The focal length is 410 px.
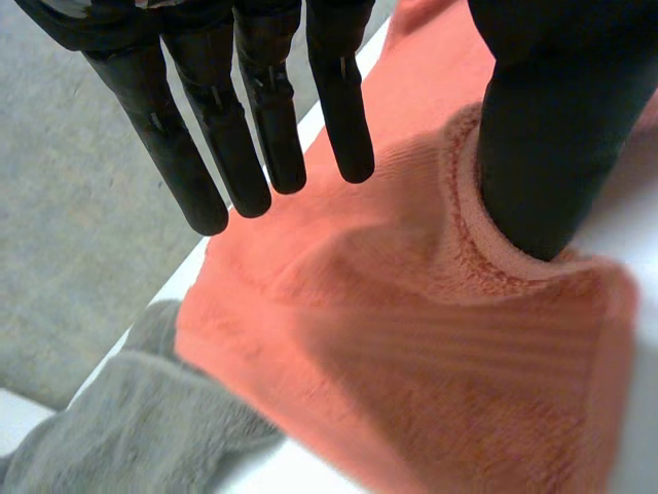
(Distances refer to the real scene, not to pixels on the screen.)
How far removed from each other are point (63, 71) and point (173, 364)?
47.9 centimetres

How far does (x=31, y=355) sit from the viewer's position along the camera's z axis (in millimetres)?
576

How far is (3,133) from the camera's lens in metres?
0.52

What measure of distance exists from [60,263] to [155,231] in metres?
0.14

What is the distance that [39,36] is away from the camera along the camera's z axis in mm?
521

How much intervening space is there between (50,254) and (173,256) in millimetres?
163

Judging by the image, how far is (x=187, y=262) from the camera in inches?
24.00

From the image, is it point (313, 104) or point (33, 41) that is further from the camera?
point (313, 104)

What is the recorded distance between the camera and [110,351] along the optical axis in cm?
61.5

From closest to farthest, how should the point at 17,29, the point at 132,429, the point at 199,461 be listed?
1. the point at 199,461
2. the point at 132,429
3. the point at 17,29

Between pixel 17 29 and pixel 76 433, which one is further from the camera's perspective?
pixel 17 29

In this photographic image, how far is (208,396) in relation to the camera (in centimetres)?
21.8

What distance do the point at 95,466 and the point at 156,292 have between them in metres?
0.41

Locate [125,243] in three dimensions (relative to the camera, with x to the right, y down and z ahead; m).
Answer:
(-0.307, -0.011, 0.603)

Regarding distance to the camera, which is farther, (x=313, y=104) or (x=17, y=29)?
(x=313, y=104)

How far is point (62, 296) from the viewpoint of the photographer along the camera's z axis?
580mm

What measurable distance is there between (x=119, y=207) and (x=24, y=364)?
0.26 m

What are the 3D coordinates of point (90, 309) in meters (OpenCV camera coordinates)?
(-0.357, 0.088, 0.598)

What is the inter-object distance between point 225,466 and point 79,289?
1.684ft

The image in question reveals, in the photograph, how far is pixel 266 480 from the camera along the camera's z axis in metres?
0.17

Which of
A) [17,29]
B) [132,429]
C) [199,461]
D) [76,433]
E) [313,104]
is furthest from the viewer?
[313,104]

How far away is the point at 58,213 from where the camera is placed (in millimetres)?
561

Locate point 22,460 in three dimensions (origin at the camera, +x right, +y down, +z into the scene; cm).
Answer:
(-27.7, 18.9, 36.0)
